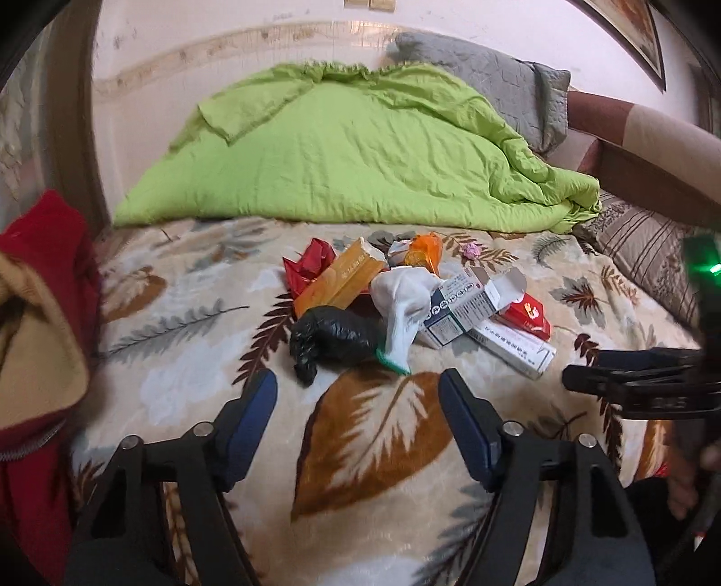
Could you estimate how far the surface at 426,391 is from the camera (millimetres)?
About 225 millimetres.

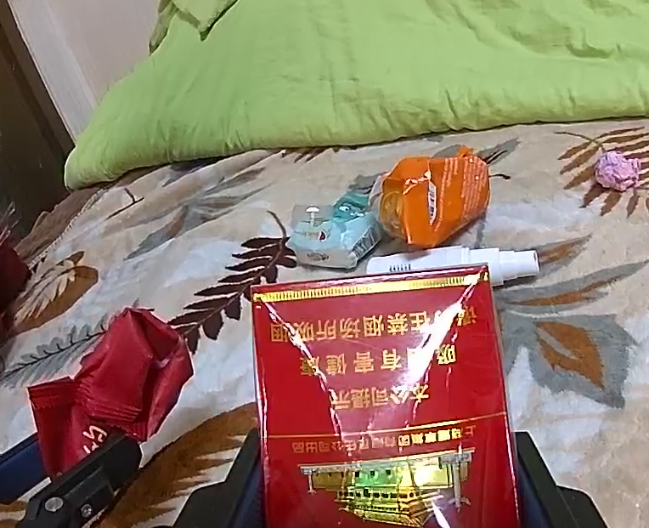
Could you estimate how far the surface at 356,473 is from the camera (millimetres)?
About 99 millimetres.

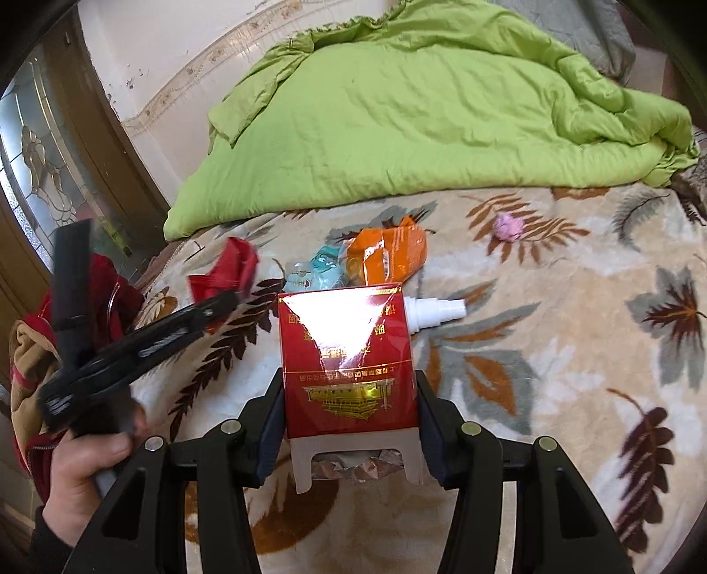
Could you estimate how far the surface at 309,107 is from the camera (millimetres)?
About 401 millimetres.

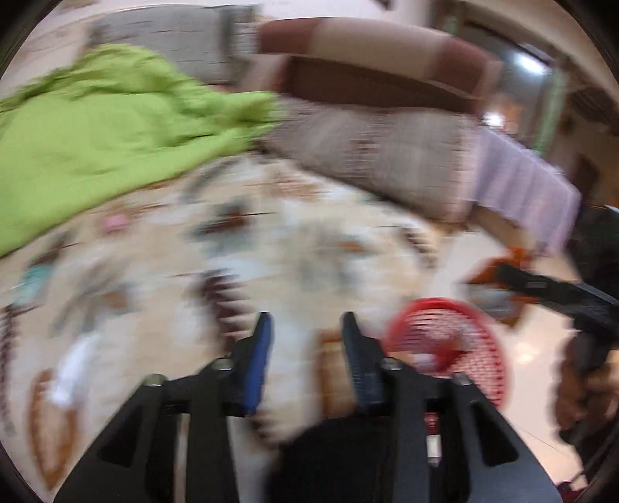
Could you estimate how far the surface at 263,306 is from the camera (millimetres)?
About 263 millimetres.

